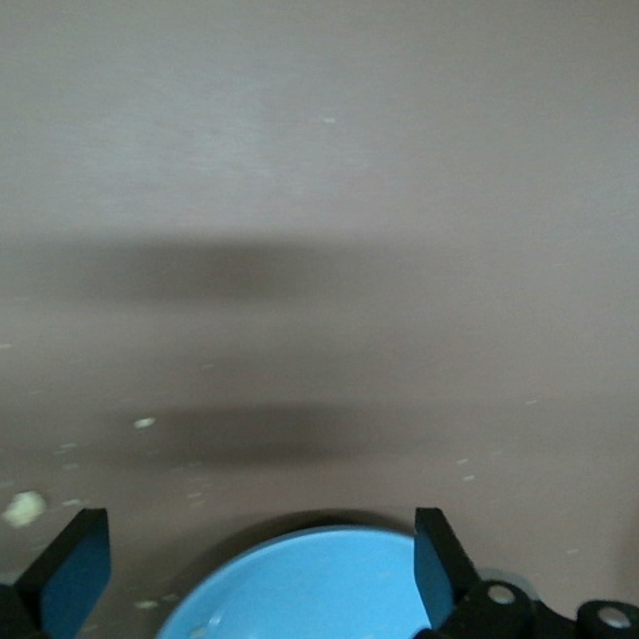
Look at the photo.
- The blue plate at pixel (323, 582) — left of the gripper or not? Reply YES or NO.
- NO
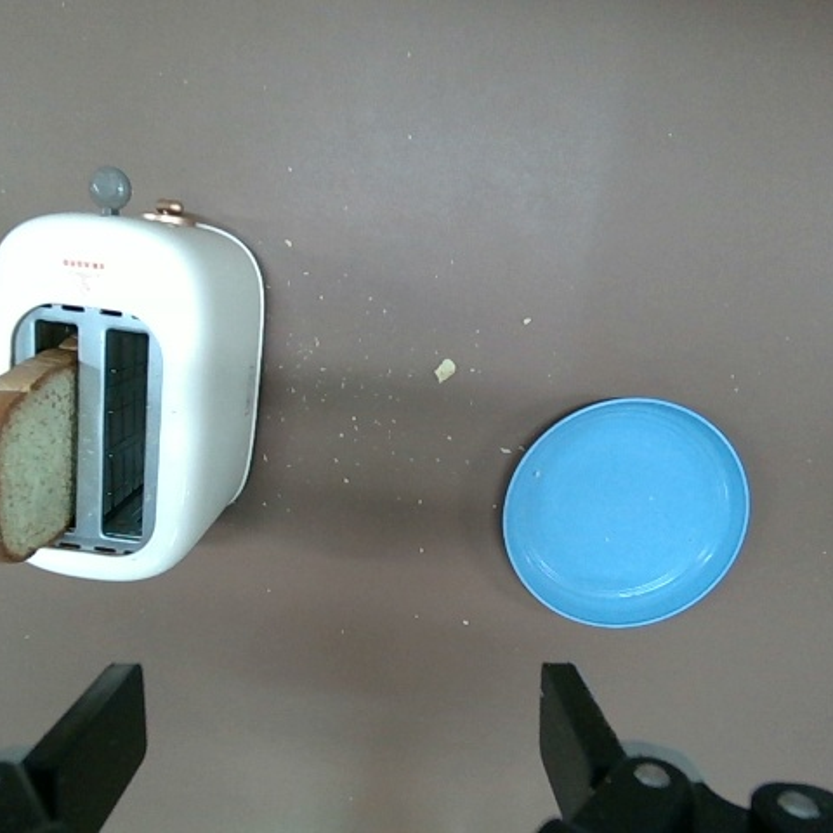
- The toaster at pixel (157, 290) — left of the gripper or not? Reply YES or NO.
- YES
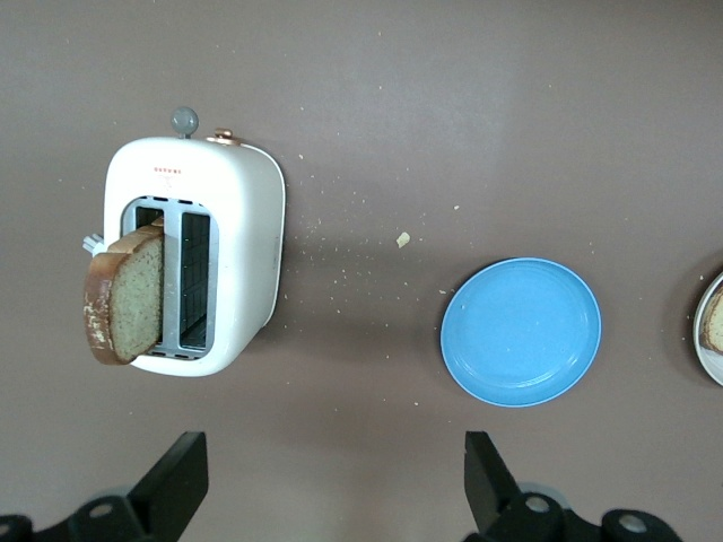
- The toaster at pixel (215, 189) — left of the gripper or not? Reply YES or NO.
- YES
